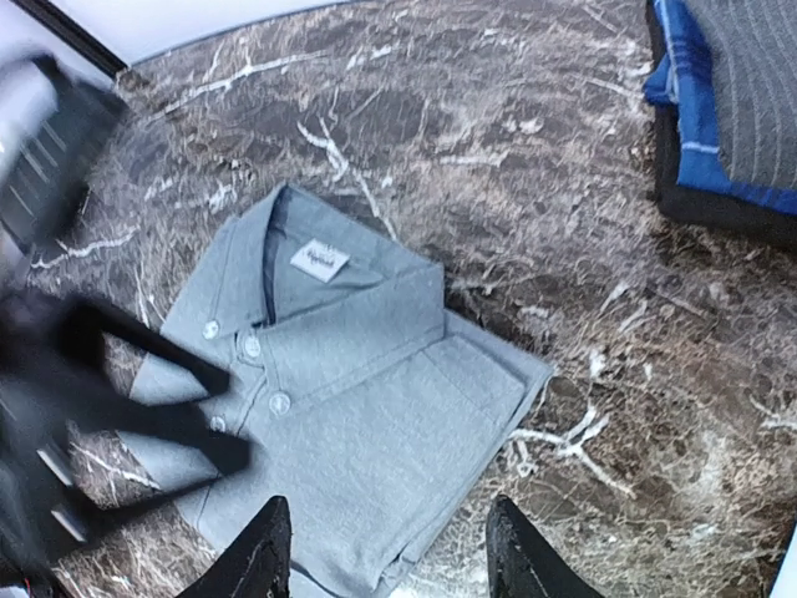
Centering the tool tip on the white button seen at x=280, y=401 calls for a sideways translation of 6 cm to the left.
The fingertips would draw even with the white button seen at x=280, y=401 after a forward move of 13 cm.
The grey shirt seen at x=377, y=404 lies roughly 13 cm from the fingertips.
